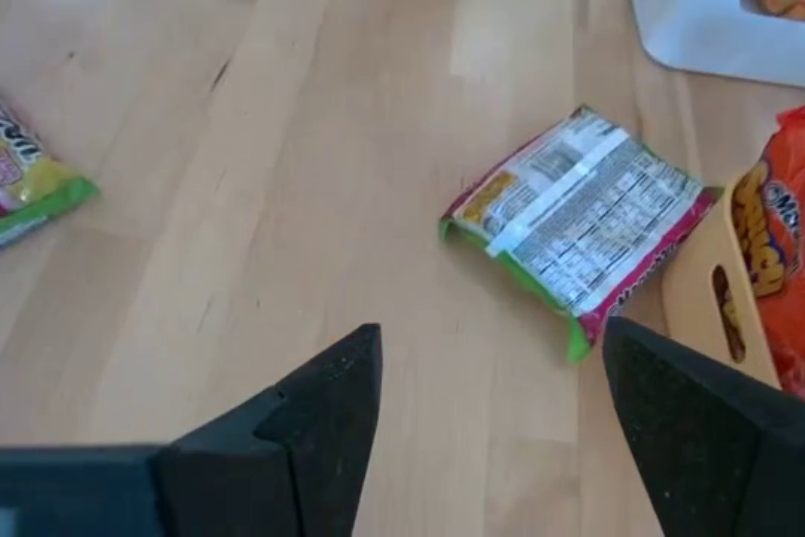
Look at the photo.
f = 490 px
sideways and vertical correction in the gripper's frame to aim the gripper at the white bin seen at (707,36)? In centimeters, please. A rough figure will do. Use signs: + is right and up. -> 18, 9
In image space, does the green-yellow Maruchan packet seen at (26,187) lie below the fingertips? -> no
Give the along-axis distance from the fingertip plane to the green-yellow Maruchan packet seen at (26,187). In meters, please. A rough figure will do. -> 0.13
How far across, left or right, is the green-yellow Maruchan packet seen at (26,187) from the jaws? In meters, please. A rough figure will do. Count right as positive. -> -0.21
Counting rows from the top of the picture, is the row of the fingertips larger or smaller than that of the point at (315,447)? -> smaller
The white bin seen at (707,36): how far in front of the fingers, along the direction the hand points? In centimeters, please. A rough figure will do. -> 29
